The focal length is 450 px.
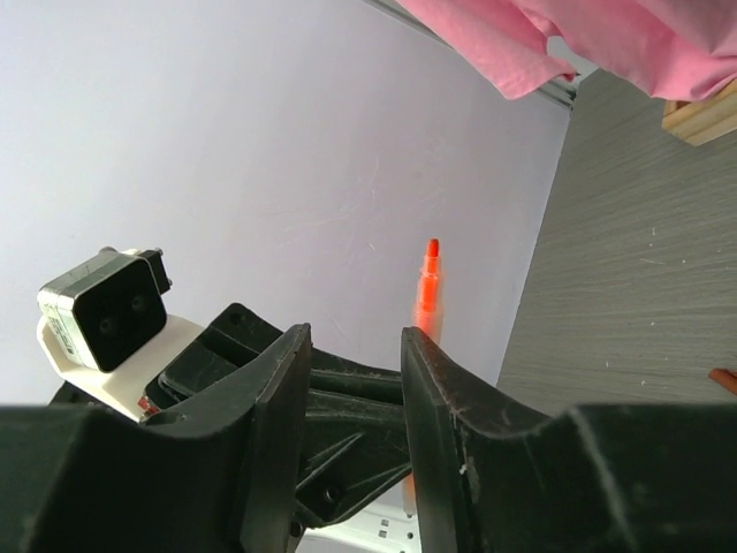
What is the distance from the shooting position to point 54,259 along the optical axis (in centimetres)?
64.0

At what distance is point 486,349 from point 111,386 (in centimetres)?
68.1

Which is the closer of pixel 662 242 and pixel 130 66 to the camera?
pixel 662 242

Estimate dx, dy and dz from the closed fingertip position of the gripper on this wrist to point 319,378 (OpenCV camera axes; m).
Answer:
(-0.016, 0.023, 0.041)

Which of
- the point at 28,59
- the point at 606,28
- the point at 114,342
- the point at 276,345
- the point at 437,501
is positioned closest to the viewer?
the point at 437,501

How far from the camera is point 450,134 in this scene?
2.689 feet

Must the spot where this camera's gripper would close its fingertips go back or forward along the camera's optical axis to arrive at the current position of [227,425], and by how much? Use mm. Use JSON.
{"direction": "back", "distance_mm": 82}

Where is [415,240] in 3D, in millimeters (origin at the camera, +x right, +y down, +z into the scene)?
(91, -71, 780)

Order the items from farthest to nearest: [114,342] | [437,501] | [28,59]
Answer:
[28,59]
[114,342]
[437,501]

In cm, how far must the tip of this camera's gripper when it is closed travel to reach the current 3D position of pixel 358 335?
59.3

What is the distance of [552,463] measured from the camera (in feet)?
0.136

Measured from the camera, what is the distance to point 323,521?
192 mm

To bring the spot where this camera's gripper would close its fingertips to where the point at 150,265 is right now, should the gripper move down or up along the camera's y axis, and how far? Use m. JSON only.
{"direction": "up", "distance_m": 0.025}

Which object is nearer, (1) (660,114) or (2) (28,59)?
(1) (660,114)

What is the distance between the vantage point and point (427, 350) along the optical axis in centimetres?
11.7

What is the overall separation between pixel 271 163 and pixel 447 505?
71.8 centimetres

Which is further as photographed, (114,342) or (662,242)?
(662,242)

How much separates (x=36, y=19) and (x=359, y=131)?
20.22 inches

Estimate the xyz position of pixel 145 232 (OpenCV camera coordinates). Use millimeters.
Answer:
(-325, -74, 675)

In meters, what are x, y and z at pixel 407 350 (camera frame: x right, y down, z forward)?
(0.013, 0.019, 0.128)

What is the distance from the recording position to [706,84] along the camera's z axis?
0.445m

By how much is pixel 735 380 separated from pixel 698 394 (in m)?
0.039

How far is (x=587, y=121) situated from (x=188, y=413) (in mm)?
848

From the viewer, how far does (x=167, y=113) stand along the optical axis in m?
0.702

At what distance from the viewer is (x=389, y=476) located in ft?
0.593

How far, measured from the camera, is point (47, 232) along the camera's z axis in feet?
2.104

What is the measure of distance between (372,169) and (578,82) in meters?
0.450
